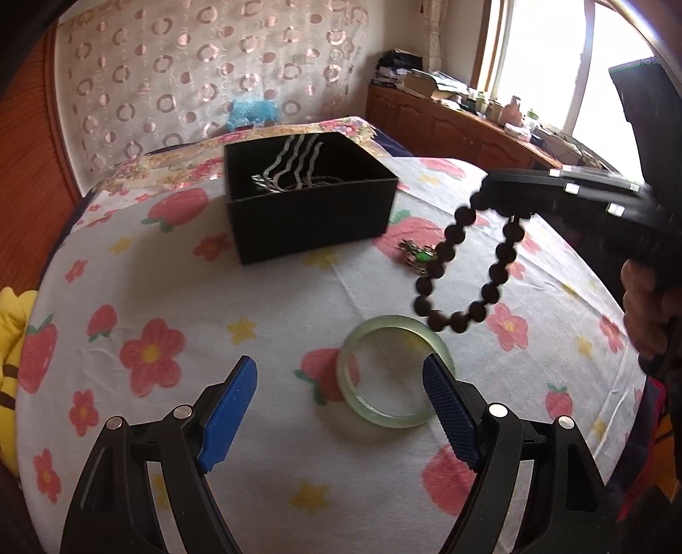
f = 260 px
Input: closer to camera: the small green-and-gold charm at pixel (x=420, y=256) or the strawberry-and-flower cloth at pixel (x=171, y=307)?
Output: strawberry-and-flower cloth
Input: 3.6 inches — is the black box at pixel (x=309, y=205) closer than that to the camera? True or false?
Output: False
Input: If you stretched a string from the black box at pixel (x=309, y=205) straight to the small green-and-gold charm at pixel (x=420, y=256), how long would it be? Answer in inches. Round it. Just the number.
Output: 4
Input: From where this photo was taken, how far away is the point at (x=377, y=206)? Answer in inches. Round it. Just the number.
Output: 8
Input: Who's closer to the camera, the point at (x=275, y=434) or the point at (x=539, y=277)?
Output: point at (x=275, y=434)
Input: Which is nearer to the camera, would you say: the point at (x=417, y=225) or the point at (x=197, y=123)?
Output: point at (x=417, y=225)
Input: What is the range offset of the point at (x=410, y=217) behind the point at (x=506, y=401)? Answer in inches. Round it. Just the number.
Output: 5
